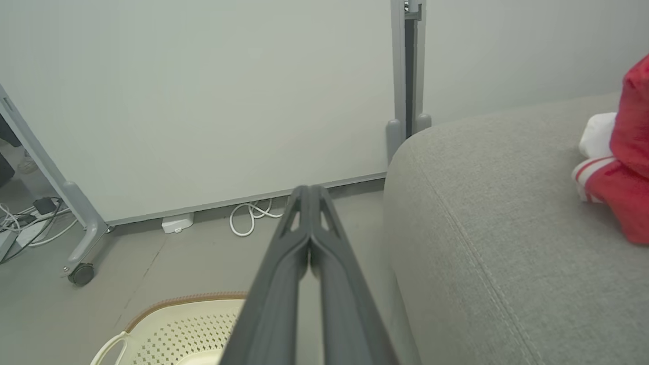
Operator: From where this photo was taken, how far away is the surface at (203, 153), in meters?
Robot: 0.766 m.
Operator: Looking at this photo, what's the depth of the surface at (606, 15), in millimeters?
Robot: 643 mm.
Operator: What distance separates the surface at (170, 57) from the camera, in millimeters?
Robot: 627 mm.
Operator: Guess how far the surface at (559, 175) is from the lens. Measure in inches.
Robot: 11.3 in.
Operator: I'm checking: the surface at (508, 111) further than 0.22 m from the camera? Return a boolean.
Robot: True
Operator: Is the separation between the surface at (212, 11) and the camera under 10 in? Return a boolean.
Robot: False
